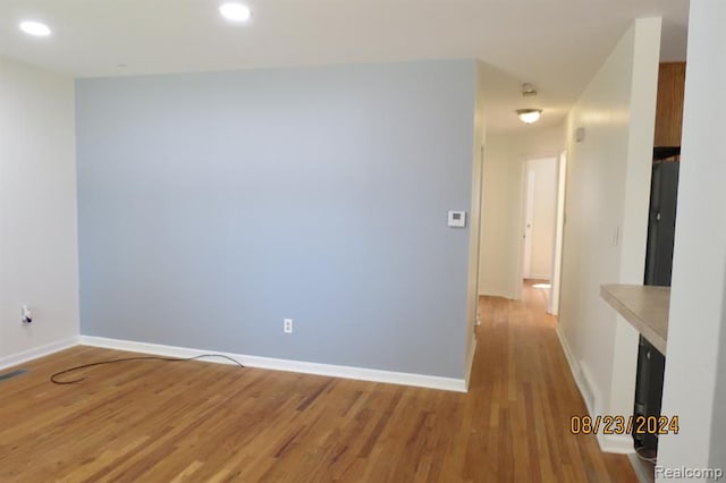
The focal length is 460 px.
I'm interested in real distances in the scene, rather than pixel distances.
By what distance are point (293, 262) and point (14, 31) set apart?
2398mm

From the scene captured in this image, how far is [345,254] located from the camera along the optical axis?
3.59 m

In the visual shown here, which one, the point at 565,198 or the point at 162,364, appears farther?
the point at 565,198

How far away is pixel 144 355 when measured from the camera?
4059mm

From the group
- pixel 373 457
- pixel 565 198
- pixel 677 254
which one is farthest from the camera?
pixel 565 198

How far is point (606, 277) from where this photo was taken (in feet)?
9.32

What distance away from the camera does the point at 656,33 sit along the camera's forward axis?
2.42 m

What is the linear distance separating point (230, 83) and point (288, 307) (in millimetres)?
1892

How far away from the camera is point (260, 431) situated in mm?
2752

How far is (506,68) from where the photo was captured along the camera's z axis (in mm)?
3443

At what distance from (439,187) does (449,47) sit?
0.95 m

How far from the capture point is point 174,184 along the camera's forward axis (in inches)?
155

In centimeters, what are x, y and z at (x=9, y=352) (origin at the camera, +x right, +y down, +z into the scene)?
(-286, 90, 372)

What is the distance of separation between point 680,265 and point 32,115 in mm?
4572

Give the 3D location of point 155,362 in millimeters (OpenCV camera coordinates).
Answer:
(-1764, 1030, 3908)

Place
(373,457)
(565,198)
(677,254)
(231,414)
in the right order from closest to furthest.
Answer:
(677,254) < (373,457) < (231,414) < (565,198)

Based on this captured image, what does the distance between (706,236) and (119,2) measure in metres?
2.84

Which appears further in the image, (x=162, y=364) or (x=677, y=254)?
(x=162, y=364)

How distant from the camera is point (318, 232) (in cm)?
363

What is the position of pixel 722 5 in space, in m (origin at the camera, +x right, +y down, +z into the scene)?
(0.55, -0.36, 0.70)

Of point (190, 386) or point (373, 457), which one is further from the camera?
point (190, 386)

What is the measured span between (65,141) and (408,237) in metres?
3.19

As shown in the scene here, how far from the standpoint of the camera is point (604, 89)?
320cm
